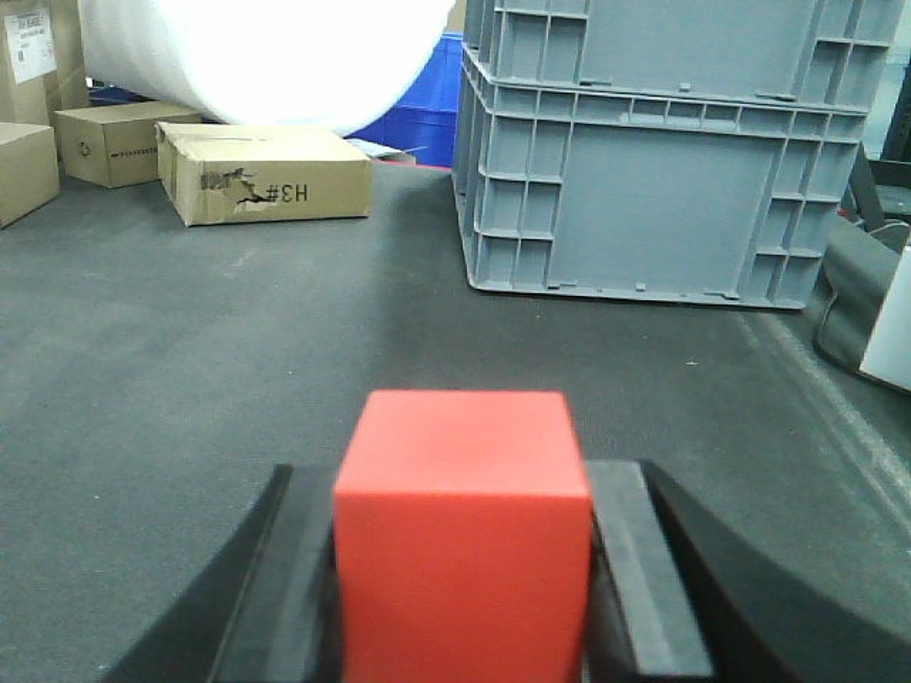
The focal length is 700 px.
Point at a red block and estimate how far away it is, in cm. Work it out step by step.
Pixel: (463, 497)
Endpoints: (336, 537), (590, 537)
Span in the image = 590 - 336 = 254 px
Actual span ≈ 3.2 cm
Distance from the camera = focal length · actual span / span in the image = 700 · 3.2 / 254 = 8.8 cm
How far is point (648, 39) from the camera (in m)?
0.69
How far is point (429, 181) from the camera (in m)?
1.24
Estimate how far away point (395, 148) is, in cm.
156.9
